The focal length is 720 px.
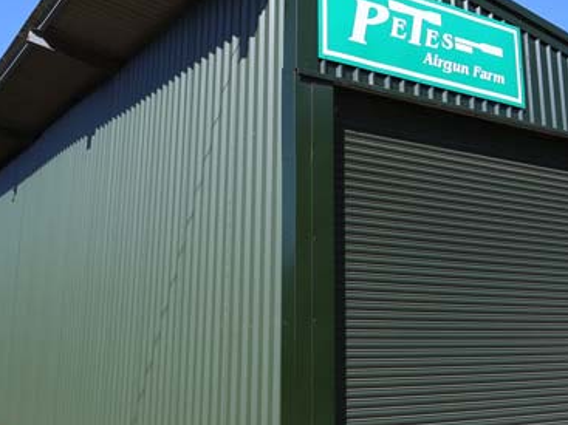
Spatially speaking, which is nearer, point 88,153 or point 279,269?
point 279,269

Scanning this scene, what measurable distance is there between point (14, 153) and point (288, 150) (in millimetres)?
12433

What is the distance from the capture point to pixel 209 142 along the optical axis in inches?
326

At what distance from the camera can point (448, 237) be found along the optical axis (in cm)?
803

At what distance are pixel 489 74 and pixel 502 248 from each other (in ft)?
6.72

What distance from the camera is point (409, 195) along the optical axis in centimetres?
778

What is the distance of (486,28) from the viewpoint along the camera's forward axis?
853cm

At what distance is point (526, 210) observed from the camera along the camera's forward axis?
349 inches

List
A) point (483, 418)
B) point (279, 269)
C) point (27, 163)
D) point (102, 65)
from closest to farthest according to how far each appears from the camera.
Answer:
1. point (279, 269)
2. point (483, 418)
3. point (102, 65)
4. point (27, 163)

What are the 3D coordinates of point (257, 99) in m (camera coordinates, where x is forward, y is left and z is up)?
(7.38, 0.26, 1.19)

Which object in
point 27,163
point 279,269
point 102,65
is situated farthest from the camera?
point 27,163

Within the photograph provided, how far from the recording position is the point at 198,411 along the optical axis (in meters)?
7.95

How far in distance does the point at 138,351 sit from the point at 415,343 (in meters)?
3.86

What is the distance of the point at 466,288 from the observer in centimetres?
809

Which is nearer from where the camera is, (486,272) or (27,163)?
(486,272)

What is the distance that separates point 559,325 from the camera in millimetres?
8911

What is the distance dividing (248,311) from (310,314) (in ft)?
2.69

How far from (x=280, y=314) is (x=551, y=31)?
5500 millimetres

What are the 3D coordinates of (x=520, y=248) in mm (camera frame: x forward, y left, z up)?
(8704, -2847, -395)

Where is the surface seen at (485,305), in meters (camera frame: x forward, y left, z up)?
(8.21, -2.26, -1.01)

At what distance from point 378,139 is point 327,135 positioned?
894 mm

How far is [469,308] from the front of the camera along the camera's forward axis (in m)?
8.06

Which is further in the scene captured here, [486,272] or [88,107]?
[88,107]
